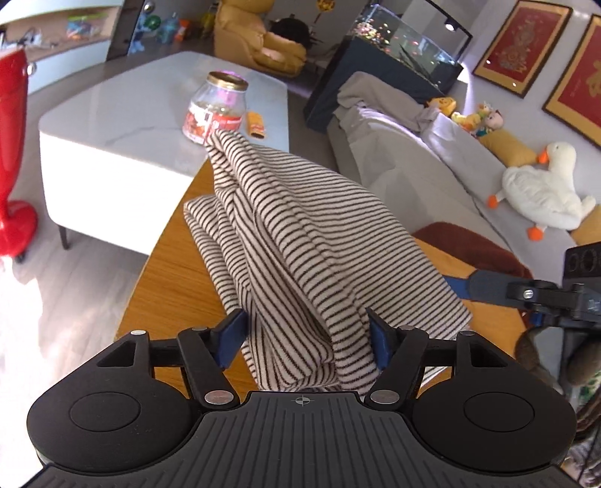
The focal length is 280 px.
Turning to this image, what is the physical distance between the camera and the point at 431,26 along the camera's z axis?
2.395m

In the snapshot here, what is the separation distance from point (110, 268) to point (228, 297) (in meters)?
0.695

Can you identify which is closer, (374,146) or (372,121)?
(374,146)

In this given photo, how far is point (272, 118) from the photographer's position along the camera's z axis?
0.810m

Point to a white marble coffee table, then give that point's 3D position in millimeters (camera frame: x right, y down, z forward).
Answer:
[124,113], at (-396, -304, 486)

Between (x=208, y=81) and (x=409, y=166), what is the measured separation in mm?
887

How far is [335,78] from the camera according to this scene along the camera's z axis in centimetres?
190.0

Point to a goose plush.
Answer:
(545, 188)

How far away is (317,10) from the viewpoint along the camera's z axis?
3972mm

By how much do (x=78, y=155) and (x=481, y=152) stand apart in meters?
1.815

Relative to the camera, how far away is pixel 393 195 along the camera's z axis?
0.997m

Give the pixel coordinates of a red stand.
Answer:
(11, 150)

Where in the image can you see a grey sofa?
(413, 158)

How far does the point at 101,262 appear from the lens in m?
0.647

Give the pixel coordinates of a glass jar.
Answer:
(216, 109)

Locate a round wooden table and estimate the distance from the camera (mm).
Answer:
(169, 285), 170 mm

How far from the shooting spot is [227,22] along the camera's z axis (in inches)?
63.38

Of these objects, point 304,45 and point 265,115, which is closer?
point 265,115

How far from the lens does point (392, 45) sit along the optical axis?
69.59 inches

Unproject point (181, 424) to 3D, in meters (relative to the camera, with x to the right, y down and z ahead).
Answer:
(-0.026, 0.038, 0.048)

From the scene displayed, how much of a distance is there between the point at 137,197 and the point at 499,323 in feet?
2.200

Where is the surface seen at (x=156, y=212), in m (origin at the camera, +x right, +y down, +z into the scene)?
(-0.284, -0.070, 0.498)

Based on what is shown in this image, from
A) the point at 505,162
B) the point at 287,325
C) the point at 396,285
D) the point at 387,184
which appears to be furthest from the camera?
the point at 505,162
